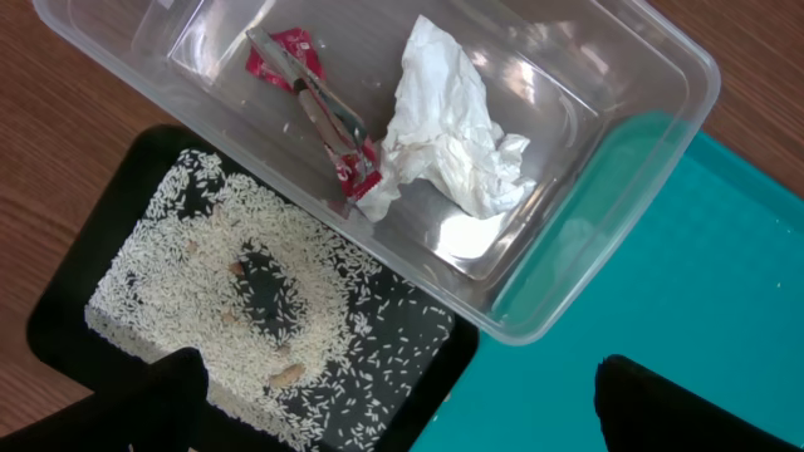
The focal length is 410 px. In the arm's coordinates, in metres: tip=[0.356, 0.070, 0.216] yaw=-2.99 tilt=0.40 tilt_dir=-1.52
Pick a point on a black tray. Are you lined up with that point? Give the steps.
Black tray: at (415, 376)
Spot straight below the gripper: (390, 255)
Gap right in the picture ≈ 0.020 m
Gap up in the picture ≈ -0.096 m
Picture right, in the arm's axes = (cos(yaw), sin(yaw)) = (cos(-2.99), sin(-2.99)) = (-0.989, -0.151)
Picture up, in the arm's axes = (-sin(yaw), cos(yaw)) = (0.151, -0.989)
Move = gap right × picture right + gap up × picture up = 0.020 × (-0.989, -0.151) + (-0.096) × (0.151, -0.989) = (-0.034, 0.092) m
New position = tip + move = (0.356, 0.070) + (-0.034, 0.092) = (0.322, 0.162) m
Distance to move = √((-0.034)² + 0.092²) = 0.098 m
Lined up (within 0.02 m)? 0.098 ≥ 0.02, so no
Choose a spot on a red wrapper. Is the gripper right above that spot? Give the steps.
Red wrapper: at (356, 172)
Spot straight below the gripper: (390, 255)
Gap right in the picture ≈ -0.024 m
Gap up in the picture ≈ 0.060 m
Picture right, in the arm's axes = (cos(yaw), sin(yaw)) = (cos(-2.99), sin(-2.99)) = (-0.989, -0.151)
Picture up, in the arm's axes = (-sin(yaw), cos(yaw)) = (0.151, -0.989)
Move = gap right × picture right + gap up × picture up = -0.024 × (-0.989, -0.151) + 0.060 × (0.151, -0.989) = (0.033, -0.056) m
New position = tip + move = (0.356, 0.070) + (0.033, -0.056) = (0.389, 0.014) m
Distance to move = √(0.033² + (-0.056)²) = 0.065 m
Lined up (within 0.02 m)? 0.065 ≥ 0.02, so no
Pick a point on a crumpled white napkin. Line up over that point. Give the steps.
Crumpled white napkin: at (454, 126)
Spot straight below the gripper: (390, 255)
Gap right in the picture ≈ 0.039 m
Gap up in the picture ≈ 0.089 m
Picture right, in the arm's axes = (cos(yaw), sin(yaw)) = (cos(-2.99), sin(-2.99)) = (-0.989, -0.151)
Picture up, in the arm's axes = (-sin(yaw), cos(yaw)) = (0.151, -0.989)
Move = gap right × picture right + gap up × picture up = 0.039 × (-0.989, -0.151) + 0.089 × (0.151, -0.989) = (-0.025, -0.094) m
New position = tip + move = (0.356, 0.070) + (-0.025, -0.094) = (0.331, -0.024) m
Distance to move = √((-0.025)² + (-0.094)²) = 0.097 m
Lined up before moving (within 0.02 m)? 0.097 ≥ 0.02, so no
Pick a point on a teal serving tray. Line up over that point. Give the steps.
Teal serving tray: at (704, 276)
Spot straight below the gripper: (390, 255)
Gap right in the picture ≈ 0.249 m
Gap up in the picture ≈ -0.017 m
Picture right, in the arm's axes = (cos(yaw), sin(yaw)) = (cos(-2.99), sin(-2.99)) = (-0.989, -0.151)
Picture up, in the arm's axes = (-sin(yaw), cos(yaw)) = (0.151, -0.989)
Move = gap right × picture right + gap up × picture up = 0.249 × (-0.989, -0.151) + (-0.017) × (0.151, -0.989) = (-0.249, -0.021) m
New position = tip + move = (0.356, 0.070) + (-0.249, -0.021) = (0.107, 0.049) m
Distance to move = √((-0.249)² + (-0.021)²) = 0.250 m
Lined up before moving (within 0.02 m)? 0.250 ≥ 0.02, so no
